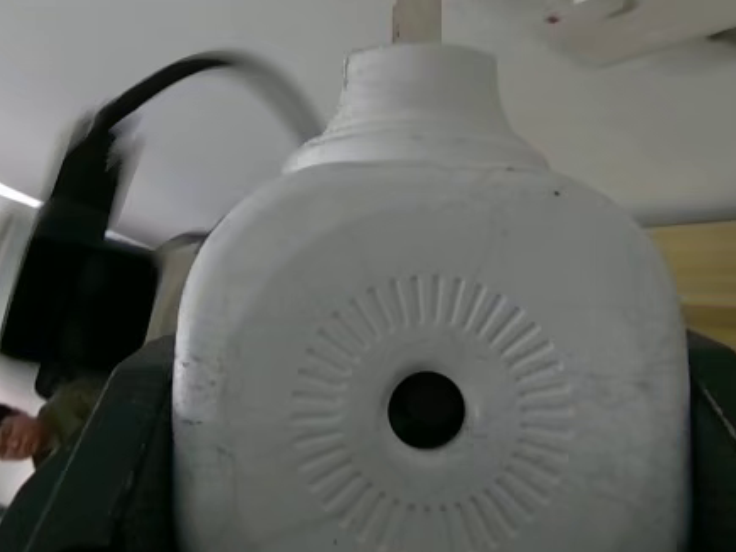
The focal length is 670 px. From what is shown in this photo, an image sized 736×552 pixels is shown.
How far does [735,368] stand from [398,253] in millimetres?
41

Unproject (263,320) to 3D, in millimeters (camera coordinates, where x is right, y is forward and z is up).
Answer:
(-11, 71, -5)

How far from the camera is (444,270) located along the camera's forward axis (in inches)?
2.82

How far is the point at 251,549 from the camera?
0.224ft

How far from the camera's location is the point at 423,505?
0.070 metres

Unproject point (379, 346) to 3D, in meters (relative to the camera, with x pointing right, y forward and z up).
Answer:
(0.001, 0.071, -0.008)

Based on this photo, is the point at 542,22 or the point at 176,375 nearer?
the point at 176,375

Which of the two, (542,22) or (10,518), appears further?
(542,22)

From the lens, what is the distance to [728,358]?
7.8cm

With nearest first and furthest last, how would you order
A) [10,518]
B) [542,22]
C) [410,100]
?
[10,518] → [410,100] → [542,22]

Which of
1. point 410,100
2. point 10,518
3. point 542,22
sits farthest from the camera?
point 542,22

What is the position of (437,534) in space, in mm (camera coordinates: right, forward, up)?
(7, 70, -27)

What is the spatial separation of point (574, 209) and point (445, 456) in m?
0.030

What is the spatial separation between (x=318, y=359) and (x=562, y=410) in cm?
2.6

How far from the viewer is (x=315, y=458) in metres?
0.070

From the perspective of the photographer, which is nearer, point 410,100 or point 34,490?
point 34,490

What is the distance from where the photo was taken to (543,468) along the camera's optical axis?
70 millimetres

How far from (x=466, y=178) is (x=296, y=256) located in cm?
2.0

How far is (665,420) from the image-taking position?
0.234 ft

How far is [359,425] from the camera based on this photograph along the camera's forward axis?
2.78 inches

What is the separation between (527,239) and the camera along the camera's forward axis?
72 millimetres

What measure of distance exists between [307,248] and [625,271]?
0.035 meters
